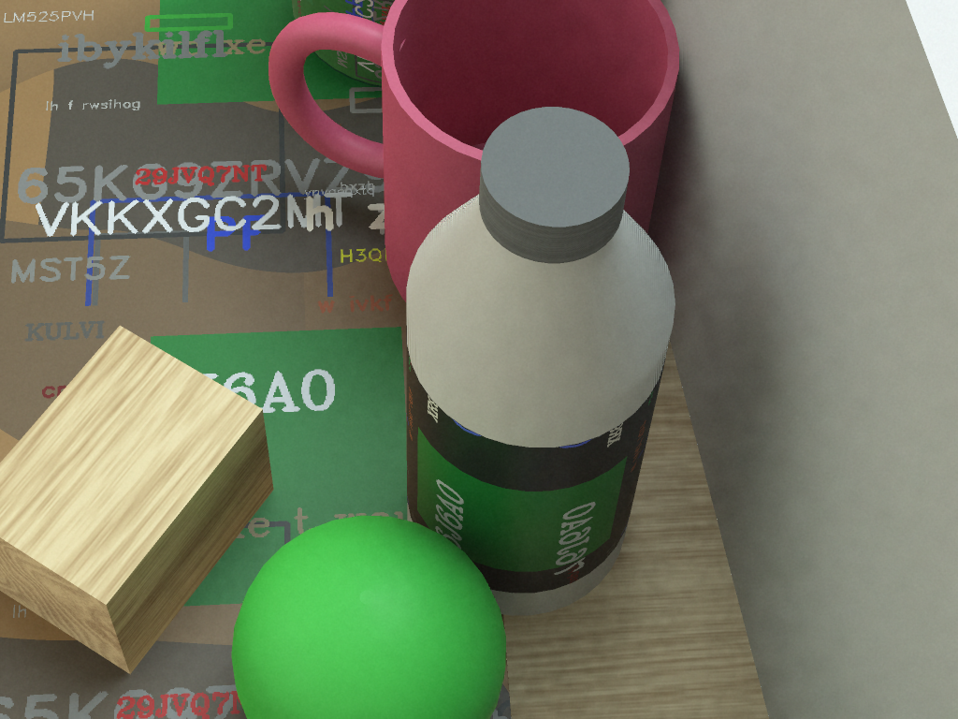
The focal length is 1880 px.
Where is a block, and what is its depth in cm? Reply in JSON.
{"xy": [128, 496], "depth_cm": 46.6}
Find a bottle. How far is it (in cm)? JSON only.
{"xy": [536, 361], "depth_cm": 39.9}
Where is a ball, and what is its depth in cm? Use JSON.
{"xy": [369, 627], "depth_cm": 42.8}
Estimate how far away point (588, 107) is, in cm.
55.2
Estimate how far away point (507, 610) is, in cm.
49.9
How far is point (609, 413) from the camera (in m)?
0.414
